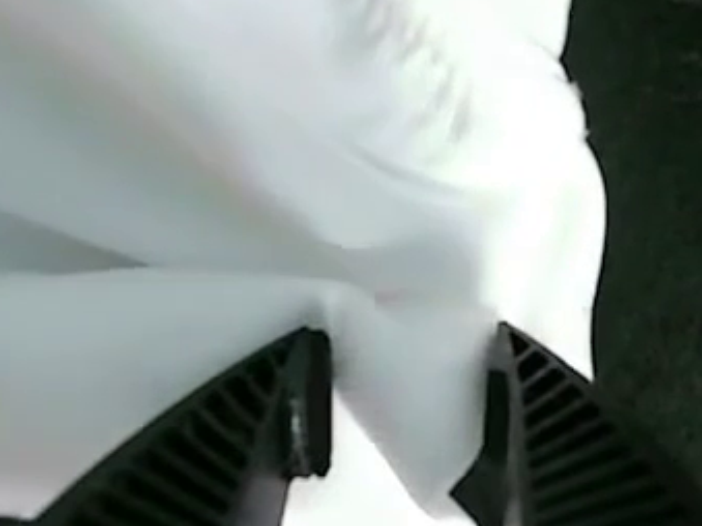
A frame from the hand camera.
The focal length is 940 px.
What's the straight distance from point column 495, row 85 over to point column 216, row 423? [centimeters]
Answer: 6.4 cm
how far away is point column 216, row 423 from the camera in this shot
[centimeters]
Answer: 11.0 cm
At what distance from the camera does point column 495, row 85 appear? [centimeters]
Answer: 13.7 cm
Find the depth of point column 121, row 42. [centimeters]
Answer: 13.6 cm
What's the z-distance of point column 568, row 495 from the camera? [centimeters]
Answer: 9.6 cm
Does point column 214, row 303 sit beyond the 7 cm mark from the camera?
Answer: Yes
